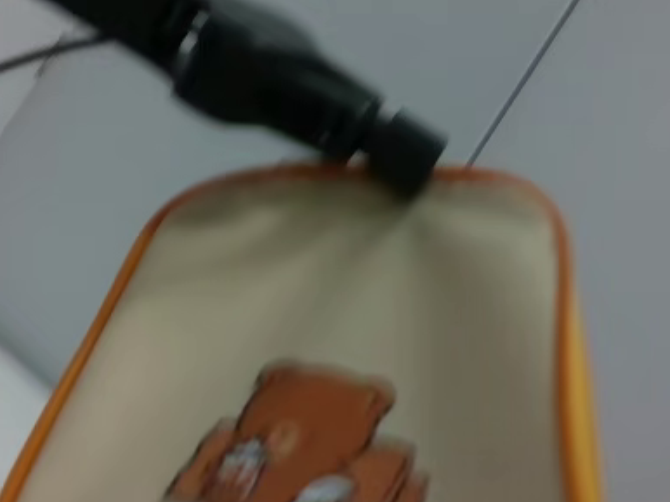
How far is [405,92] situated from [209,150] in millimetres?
163

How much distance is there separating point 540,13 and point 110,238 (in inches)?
14.14

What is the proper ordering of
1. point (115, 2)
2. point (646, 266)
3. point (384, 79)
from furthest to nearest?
point (384, 79), point (646, 266), point (115, 2)

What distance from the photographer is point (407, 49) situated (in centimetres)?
73.2

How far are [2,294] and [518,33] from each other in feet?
1.475

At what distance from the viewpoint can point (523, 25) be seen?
2.266 feet

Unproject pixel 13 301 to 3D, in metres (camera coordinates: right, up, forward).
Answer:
(-0.253, -0.040, 0.834)

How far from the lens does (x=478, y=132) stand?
26.71 inches

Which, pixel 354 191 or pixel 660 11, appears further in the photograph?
pixel 660 11

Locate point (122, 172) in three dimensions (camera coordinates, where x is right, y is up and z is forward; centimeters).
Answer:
(-16.6, 6.1, 82.6)

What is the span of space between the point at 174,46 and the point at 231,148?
0.465 m

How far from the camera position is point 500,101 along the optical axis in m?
0.678

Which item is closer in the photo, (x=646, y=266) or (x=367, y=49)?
(x=646, y=266)

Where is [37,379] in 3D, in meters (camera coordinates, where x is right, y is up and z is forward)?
(-0.222, -0.096, 0.789)

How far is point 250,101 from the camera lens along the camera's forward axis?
32.0 centimetres

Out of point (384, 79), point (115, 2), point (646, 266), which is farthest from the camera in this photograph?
point (384, 79)

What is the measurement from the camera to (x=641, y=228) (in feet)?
1.971

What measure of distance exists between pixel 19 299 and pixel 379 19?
0.354m

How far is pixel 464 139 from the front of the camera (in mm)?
682

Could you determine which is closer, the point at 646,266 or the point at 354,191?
the point at 354,191

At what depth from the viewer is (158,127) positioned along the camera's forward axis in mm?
825

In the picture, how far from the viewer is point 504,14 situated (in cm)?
70.2

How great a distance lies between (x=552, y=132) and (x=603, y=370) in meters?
0.157
